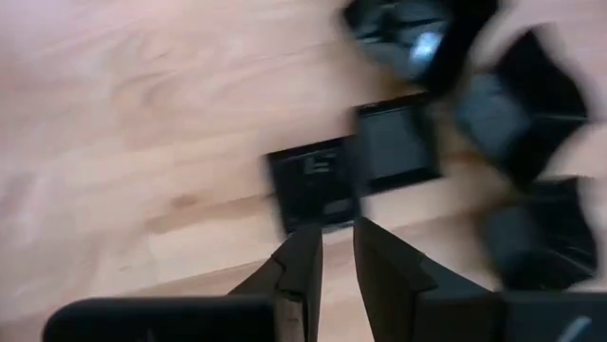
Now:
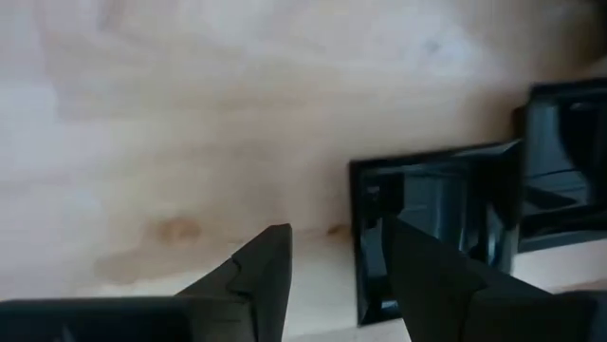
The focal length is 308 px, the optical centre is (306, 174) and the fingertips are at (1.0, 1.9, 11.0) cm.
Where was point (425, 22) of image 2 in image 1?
[301, 83]
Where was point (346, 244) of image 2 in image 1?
[273, 204]
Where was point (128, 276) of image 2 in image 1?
[163, 230]
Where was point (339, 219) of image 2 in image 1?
[267, 188]
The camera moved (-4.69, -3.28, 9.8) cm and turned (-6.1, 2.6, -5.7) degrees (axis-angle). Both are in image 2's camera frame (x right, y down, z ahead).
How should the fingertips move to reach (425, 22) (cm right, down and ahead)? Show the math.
Match in image 1: (301, 83)
Lens distortion: small
Corrected for the turn = (301, 83) rotated by (6.1, -2.6, 5.7) degrees = (298, 45)
Disparity in x = 298 - 425 = -127 px
Pixels from centre = 298 - 306 = -8 px
Depth = (focal length * move right - pixels from centre * move ahead) / disparity = (308 * (-4.69) - (-8) * 9.8) / (-127) = (-1444.52 - (-78.4)) / (-127) = -1366.12 / (-127) = 10.8 cm
Right of the camera = (x - centre x) * depth / focal length = (425 - 306) * 10.8 / 308 = 4.2 cm
Down from the camera = (y - centre y) * depth / focal length = (22 - 174) * 10.8 / 308 = -5.3 cm
Offset = (right, down, depth) - fingertips = (4.2, -5.3, 10.8) - (1.0, 1.9, 11.0) = (3.2, -7.2, -0.2) cm
Is that point where the fingertips would close? no
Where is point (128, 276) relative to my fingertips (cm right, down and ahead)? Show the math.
Match in image 1: (163, 230)
Lens distortion: small
Corrected for the turn = (163, 230) rotated by (6.1, -2.6, 5.7) degrees = (144, 182)
Disparity in y = 182 - 276 = -94 px
Pixels from centre = 182 - 174 = 8 px
Depth = (focal length * move down - pixels from centre * move ahead) / disparity = (308 * (-3.28) - 8 * 9.8) / (-94) = (-1010.24 - 78.4) / (-94) = -1088.64 / (-94) = 11.6 cm
Right of the camera = (x - centre x) * depth / focal length = (128 - 306) * 11.6 / 308 = -6.7 cm
Down from the camera = (y - centre y) * depth / focal length = (276 - 174) * 11.6 / 308 = 3.8 cm
Offset = (right, down, depth) - fingertips = (-6.7, 3.8, 11.6) - (1.0, 1.9, 11.0) = (-7.7, 1.9, 0.6) cm
Is that point where the fingertips would close? no
